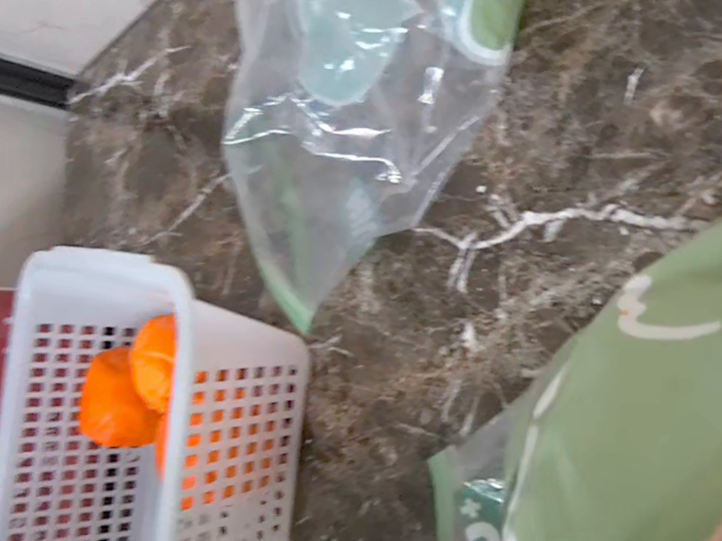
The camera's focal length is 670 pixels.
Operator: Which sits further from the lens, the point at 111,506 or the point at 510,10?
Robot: The point at 111,506
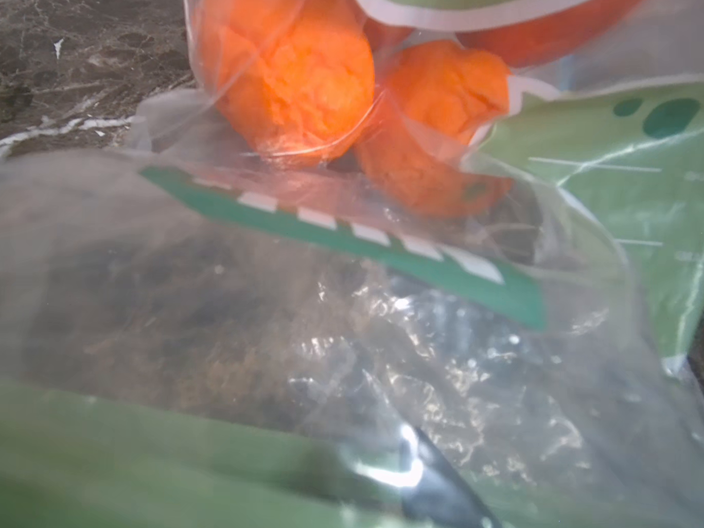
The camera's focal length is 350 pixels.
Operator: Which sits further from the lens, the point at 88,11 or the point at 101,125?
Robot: The point at 88,11
